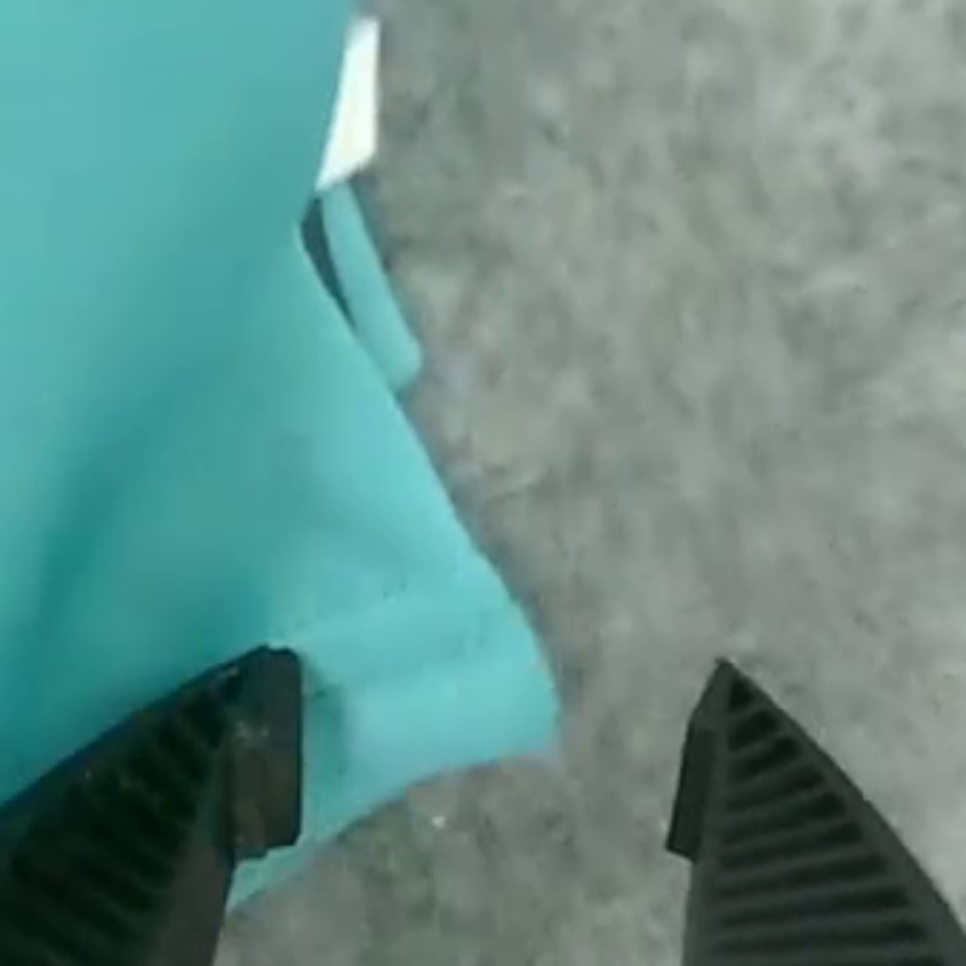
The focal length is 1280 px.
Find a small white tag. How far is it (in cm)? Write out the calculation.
Location: (350, 150)
Opposite edges: (344, 177), (377, 21)
Size in the image = √((377 - 344)² + (177 - 21)²) = 159 px
Physical size ≈ 1.4 cm
Distance = focal length × physical size / size in the image = 1280 × 1.4 / 159 = 11.3 cm
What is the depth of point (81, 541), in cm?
11.8
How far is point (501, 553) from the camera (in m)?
0.124
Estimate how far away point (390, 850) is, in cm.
12.9
